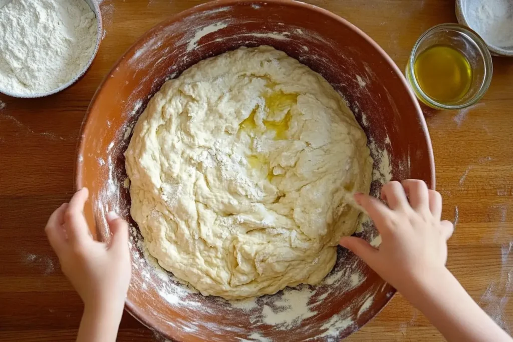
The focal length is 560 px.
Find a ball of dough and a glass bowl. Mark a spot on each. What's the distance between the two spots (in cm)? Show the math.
Ball of dough: pixel (246, 173), depth ≈ 60.9 cm
Glass bowl: pixel (462, 46), depth ≈ 62.4 cm
Difference in the image plane ≈ 27.9 cm
Depth difference = 62.4 - 60.9 = 1.5 cm
Total distance = √(difference in the image plane² + depth difference²) = √(27.9² + 1.5²) = 27.9 cm
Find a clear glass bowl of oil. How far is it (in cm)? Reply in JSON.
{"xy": [450, 67], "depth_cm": 63.6}
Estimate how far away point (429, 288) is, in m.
0.499
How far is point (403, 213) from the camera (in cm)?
51.4
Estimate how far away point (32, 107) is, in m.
0.622
